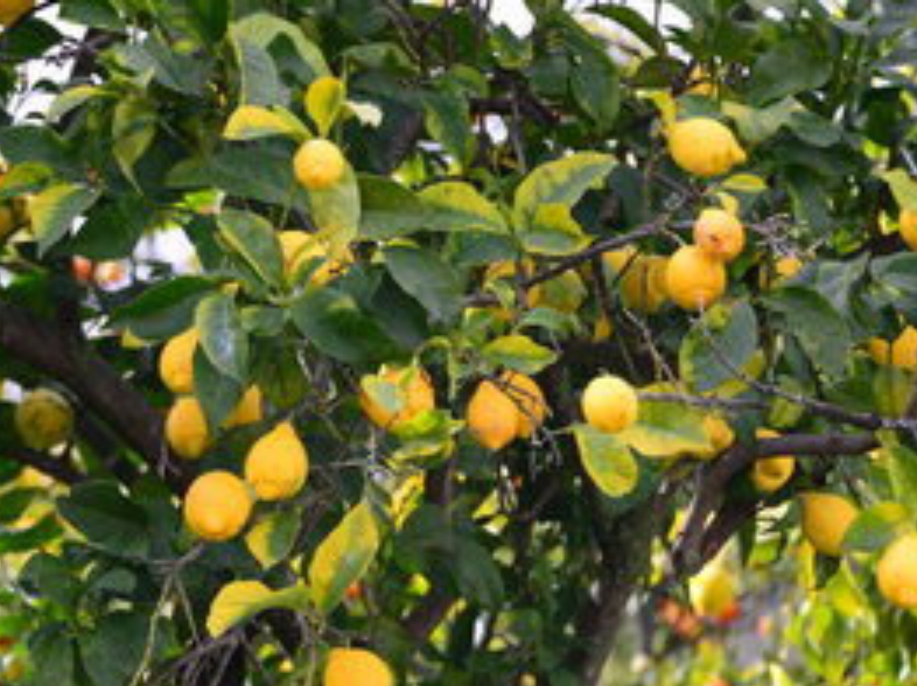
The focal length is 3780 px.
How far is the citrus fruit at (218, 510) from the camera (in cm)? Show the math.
Edge pixels: (182, 506), (253, 505)
True size: about 7.8 cm
Apparent size = sqrt((253 - 182)^2 + (506 - 505)^2) = 71 px
Distance = focal length * true size / apparent size = 3780 * 7.8 / 71 = 415.3 cm
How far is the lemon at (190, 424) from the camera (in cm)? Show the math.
Edge pixels: (187, 396), (187, 459)
True size: about 7.2 cm
Apparent size = 459 - 396 = 63 px
Distance = focal length * true size / apparent size = 3780 * 7.2 / 63 = 432.0 cm
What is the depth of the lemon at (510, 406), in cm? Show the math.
Edge pixels: (465, 410), (546, 410)
True size: about 9.1 cm
Apparent size = 546 - 465 = 81 px
Distance = focal length * true size / apparent size = 3780 * 9.1 / 81 = 424.7 cm
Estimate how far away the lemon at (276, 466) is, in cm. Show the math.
Edge pixels: (276, 424), (276, 501)
True size: about 8.4 cm
Apparent size = 501 - 424 = 77 px
Distance = focal length * true size / apparent size = 3780 * 8.4 / 77 = 412.4 cm
